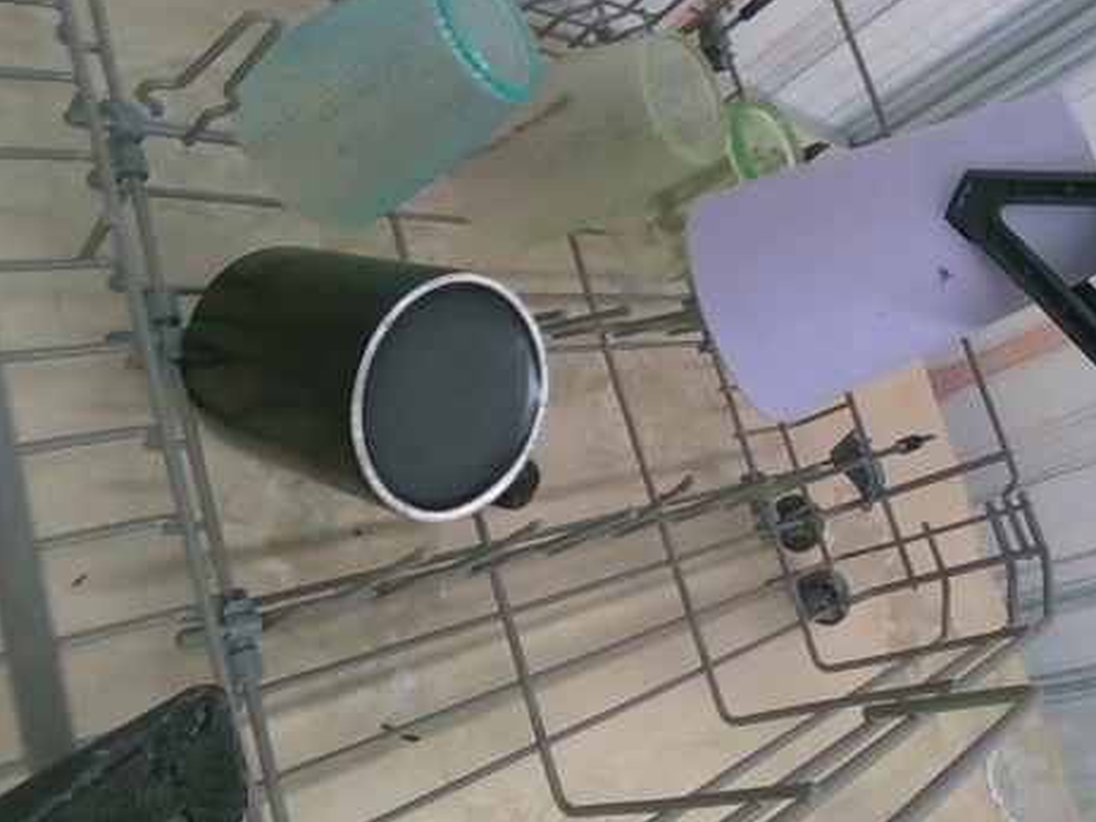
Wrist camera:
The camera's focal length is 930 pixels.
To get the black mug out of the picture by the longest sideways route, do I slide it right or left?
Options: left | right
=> right
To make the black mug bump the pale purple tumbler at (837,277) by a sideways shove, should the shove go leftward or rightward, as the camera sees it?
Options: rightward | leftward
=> rightward
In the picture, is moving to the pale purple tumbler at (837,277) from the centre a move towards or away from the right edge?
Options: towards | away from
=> towards
